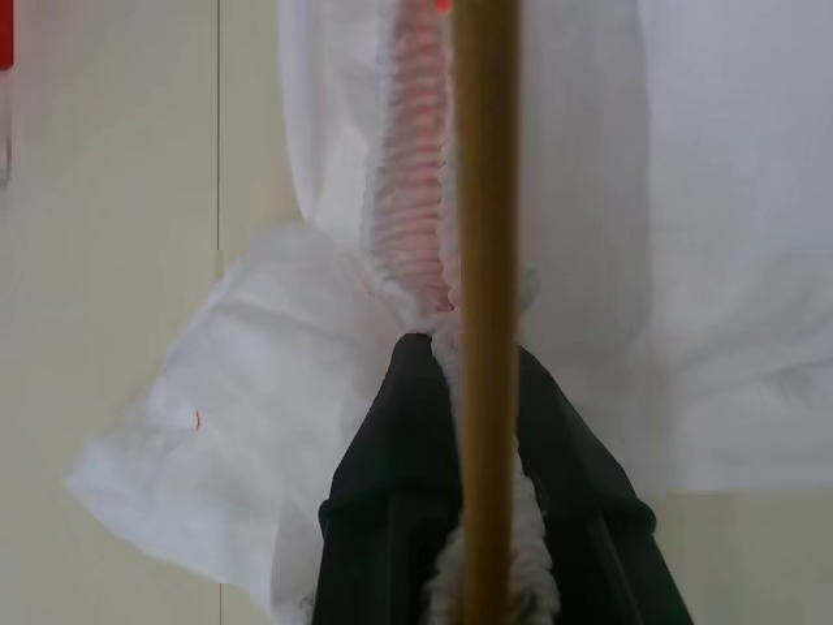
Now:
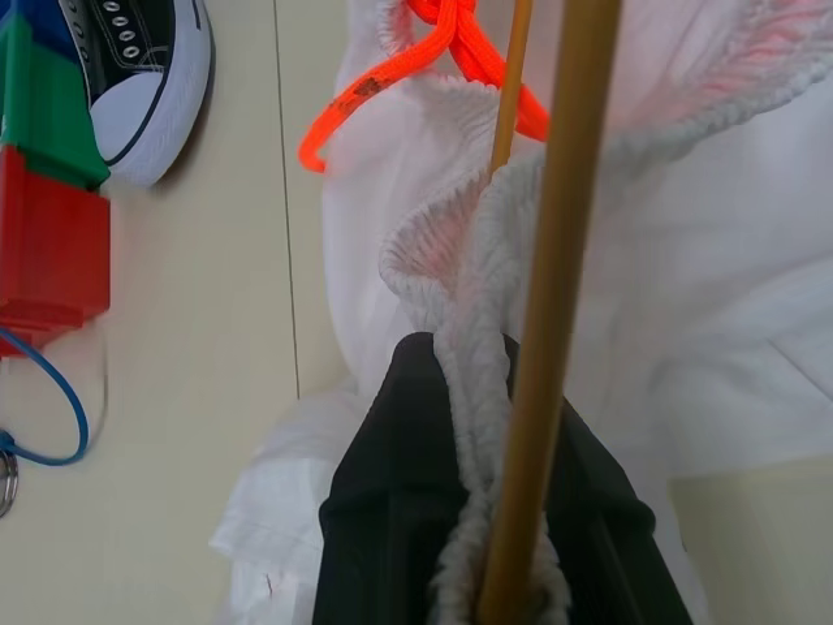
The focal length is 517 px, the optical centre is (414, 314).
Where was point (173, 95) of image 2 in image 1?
out of view
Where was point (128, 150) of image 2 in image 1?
out of view
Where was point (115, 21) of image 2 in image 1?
out of view
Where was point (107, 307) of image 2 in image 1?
[10, 65]
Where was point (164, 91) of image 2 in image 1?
out of view
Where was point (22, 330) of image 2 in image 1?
out of view
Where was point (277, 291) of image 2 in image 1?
[205, 24]
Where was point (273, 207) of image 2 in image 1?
out of view
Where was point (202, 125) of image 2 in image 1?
out of view
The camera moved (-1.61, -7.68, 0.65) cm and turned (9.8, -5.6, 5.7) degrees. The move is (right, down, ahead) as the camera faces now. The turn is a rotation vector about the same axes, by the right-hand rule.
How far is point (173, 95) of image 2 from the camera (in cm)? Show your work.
In image 1: out of view, so can't triangulate
Estimated depth ≈ 33.4 cm
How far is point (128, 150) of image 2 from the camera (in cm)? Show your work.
In image 1: out of view, so can't triangulate
Estimated depth ≈ 33.2 cm
